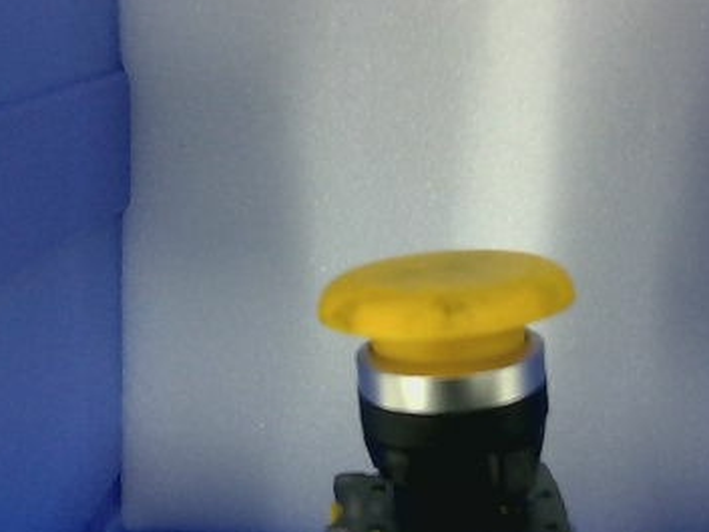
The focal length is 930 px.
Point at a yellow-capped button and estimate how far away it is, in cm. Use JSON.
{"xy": [450, 312], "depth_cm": 14.2}
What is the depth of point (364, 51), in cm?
22.3
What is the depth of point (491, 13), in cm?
21.9
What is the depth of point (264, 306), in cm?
24.2
